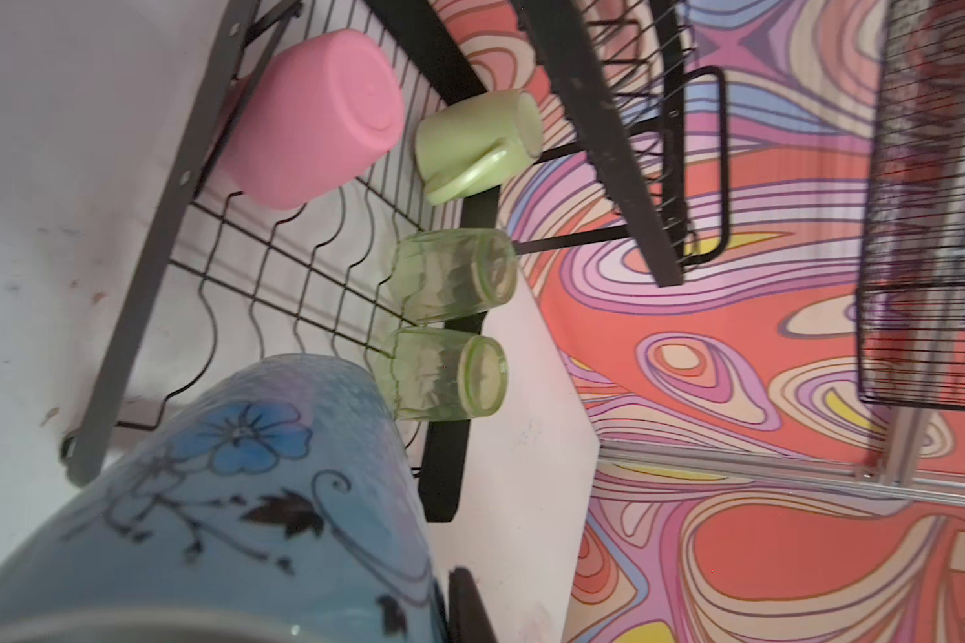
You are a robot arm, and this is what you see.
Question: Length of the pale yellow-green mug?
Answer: 12.0 cm.

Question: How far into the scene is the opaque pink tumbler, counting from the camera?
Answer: 23.0 cm.

